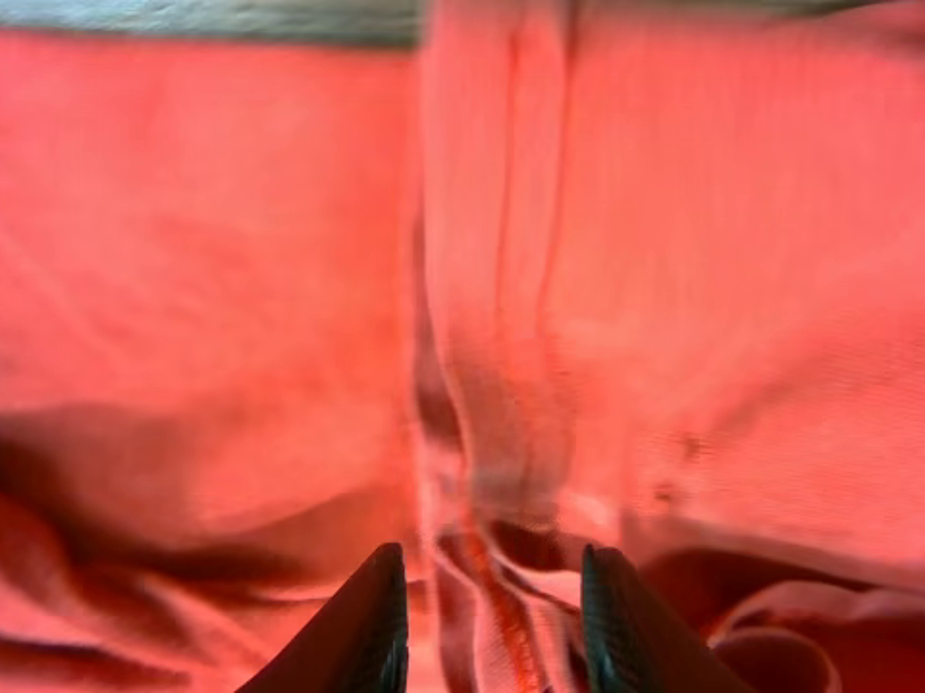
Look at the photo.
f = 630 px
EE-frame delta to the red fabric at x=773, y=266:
3.9 centimetres to the right, 4.3 centimetres up, 1.7 centimetres forward.
